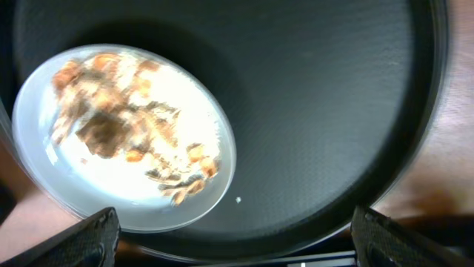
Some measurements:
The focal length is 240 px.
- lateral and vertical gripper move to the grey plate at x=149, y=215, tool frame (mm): 96 to the left / 123 down
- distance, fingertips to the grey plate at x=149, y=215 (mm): 200
